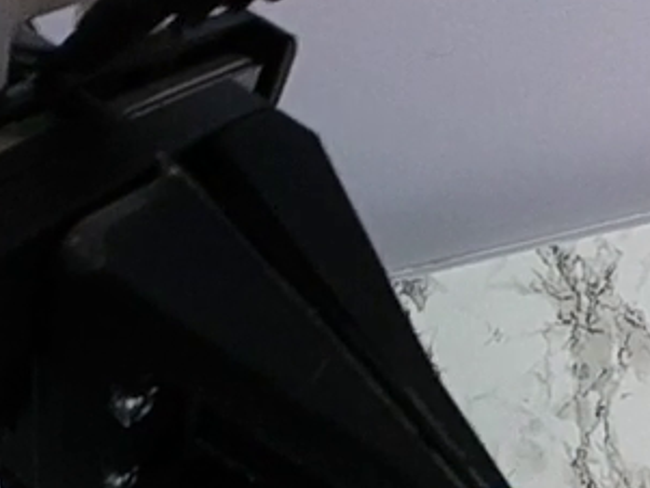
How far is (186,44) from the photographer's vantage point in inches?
4.77

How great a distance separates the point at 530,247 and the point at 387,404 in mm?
527

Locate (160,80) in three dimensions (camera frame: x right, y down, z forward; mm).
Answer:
(-26, -26, 116)

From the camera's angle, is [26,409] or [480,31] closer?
[26,409]

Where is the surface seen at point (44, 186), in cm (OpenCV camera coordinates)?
(-3.4, -0.7, 8.5)

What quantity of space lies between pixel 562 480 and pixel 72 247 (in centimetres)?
39.5

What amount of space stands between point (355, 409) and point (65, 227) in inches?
1.65

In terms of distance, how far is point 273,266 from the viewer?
10.2 cm

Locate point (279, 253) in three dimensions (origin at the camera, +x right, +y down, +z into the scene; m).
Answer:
(-0.006, 0.001, 0.102)

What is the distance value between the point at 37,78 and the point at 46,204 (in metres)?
0.027

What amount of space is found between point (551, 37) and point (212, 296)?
53.8 centimetres

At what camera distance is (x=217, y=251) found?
91 millimetres

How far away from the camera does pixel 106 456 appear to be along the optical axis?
10.6 centimetres

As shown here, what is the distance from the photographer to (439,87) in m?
0.584

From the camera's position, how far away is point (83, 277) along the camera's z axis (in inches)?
3.23

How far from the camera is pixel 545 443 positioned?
0.435m

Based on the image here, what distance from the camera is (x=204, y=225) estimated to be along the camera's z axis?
92 millimetres

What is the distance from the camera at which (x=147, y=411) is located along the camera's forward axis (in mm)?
103

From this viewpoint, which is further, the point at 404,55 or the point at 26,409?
the point at 404,55

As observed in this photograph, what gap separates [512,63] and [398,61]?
0.301 feet

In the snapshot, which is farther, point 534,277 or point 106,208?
point 534,277
